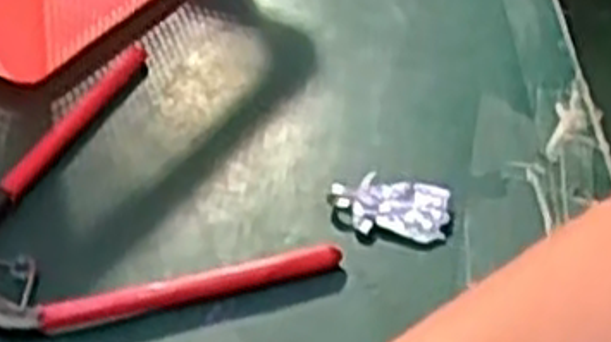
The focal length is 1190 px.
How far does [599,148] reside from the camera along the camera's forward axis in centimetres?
44.4

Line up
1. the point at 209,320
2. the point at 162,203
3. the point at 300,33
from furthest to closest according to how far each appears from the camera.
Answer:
the point at 300,33 → the point at 162,203 → the point at 209,320

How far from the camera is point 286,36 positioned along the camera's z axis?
0.51 m

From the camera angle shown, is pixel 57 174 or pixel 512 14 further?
pixel 512 14

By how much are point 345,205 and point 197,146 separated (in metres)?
0.07

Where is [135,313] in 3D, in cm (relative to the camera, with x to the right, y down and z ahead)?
(-5.6, 4.7, 39.3)

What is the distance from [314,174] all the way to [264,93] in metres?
0.06

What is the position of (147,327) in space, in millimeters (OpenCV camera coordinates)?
(-52, 51, 393)

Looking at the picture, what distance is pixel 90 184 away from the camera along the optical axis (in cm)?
45.4

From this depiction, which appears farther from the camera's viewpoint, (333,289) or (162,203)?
(162,203)

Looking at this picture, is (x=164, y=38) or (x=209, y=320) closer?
(x=209, y=320)

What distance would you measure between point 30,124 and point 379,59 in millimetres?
145

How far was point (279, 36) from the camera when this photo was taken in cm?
51.1

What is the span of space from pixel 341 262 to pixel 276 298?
28 millimetres

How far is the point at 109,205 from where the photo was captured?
1.458ft

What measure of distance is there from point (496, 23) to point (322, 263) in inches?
6.36

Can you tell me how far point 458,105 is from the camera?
1.539ft

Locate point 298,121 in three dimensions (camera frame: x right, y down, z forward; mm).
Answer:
(-3, -20, 470)

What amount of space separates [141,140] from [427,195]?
0.12 metres

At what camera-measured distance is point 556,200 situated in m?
0.42

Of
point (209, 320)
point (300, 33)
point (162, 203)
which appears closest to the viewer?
point (209, 320)

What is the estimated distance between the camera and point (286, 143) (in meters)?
0.46

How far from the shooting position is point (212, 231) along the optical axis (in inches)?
16.76
